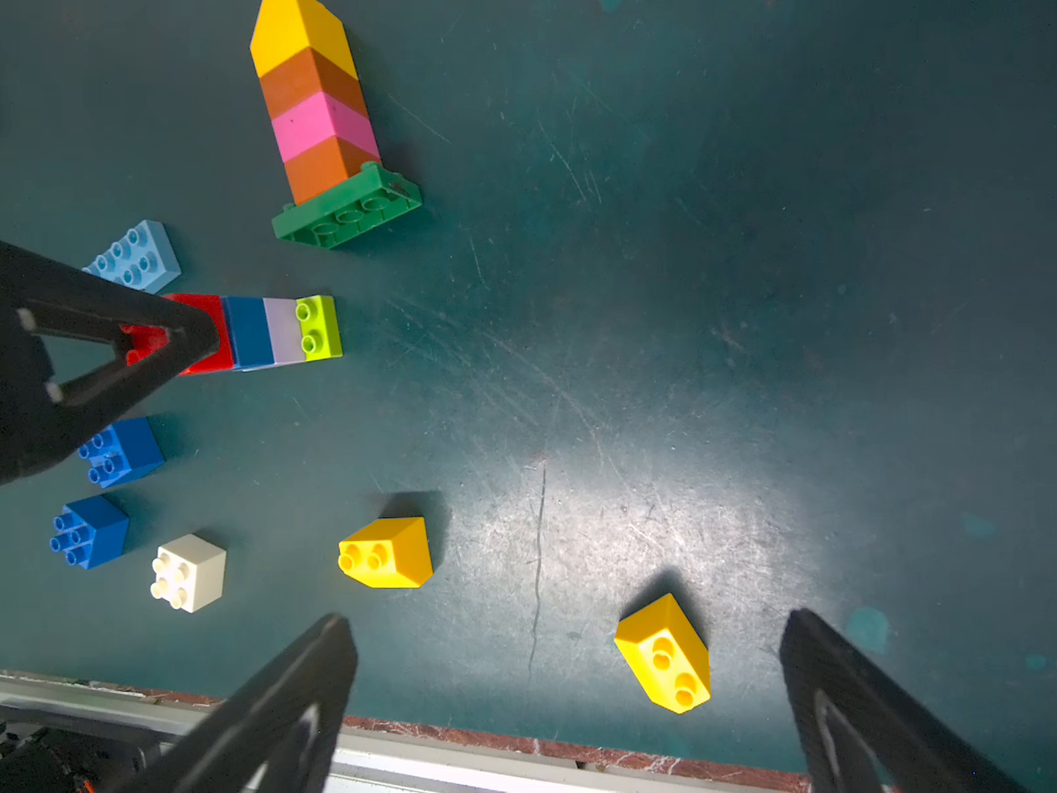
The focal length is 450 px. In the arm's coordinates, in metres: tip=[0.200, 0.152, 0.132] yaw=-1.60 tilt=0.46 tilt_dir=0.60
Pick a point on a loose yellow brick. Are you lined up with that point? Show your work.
Loose yellow brick: at (666, 653)
Spot straight below the gripper: (632, 479)
Gap right in the picture ≈ 0.019 m
Gap up in the picture ≈ -0.059 m
Picture right, in the arm's axes = (cos(yaw), sin(yaw)) = (cos(-1.60), sin(-1.60)) = (-0.029, -1.000)
Picture up, in the arm's axes = (-sin(yaw), cos(yaw)) = (1.000, -0.029)
Move = gap right × picture right + gap up × picture up = 0.019 × (-0.029, -1.000) + (-0.059) × (1.000, -0.029) = (-0.060, -0.017) m
Target = tip + move = (0.200, 0.152) + (-0.060, -0.017) = (0.140, 0.135) m
Distance to move = √((-0.060)² + (-0.017)²) = 0.062 m
Lined up (within 0.02 m)? 0.062 ≥ 0.02, so no
